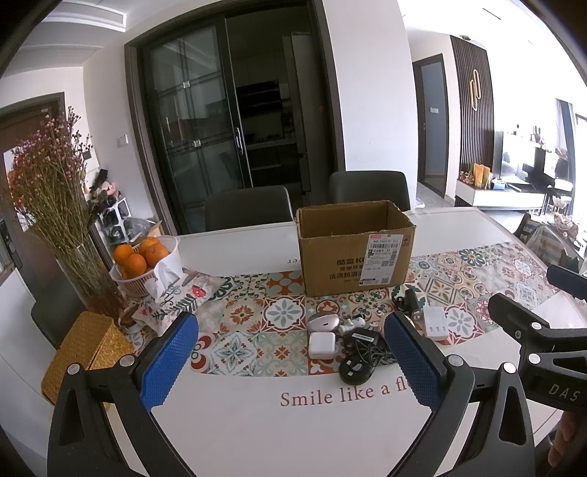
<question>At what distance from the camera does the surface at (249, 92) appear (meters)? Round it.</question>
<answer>2.21 meters</answer>
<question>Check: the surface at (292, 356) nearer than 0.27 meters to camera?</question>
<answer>Nope</answer>
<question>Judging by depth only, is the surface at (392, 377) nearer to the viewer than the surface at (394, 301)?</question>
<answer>Yep</answer>
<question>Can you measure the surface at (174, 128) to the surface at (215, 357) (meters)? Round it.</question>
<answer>1.74 meters</answer>
